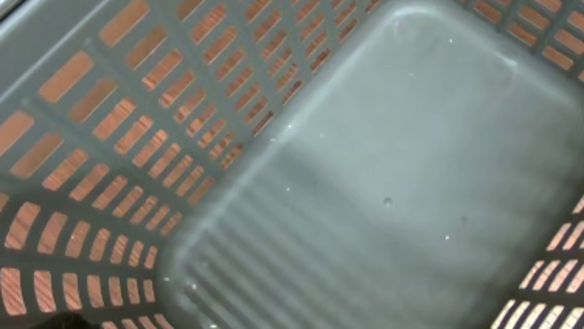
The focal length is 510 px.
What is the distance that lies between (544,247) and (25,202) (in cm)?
35.4

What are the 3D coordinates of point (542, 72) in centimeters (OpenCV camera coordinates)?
(21.8, -8.0, 42.0)

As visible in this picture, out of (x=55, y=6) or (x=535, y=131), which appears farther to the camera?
(x=535, y=131)

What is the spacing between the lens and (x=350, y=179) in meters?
0.42

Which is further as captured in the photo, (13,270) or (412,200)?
(412,200)

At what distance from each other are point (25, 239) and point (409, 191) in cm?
27.4

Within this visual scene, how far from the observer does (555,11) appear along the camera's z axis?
365 millimetres

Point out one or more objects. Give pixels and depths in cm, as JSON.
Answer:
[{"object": "grey basket", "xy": [378, 208], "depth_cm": 40.9}]

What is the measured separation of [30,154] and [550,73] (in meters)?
0.39

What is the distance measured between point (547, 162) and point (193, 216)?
0.29 metres

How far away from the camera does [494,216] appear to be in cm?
39.8

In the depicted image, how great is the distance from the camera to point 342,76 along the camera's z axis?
443 mm

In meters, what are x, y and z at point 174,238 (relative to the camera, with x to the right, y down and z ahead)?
(-0.091, 0.058, 0.407)

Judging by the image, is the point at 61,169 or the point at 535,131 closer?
the point at 61,169

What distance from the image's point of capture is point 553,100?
418 mm

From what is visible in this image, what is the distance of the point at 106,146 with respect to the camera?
268 mm

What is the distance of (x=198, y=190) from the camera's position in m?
0.40

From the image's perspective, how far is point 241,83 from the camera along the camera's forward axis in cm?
35.8
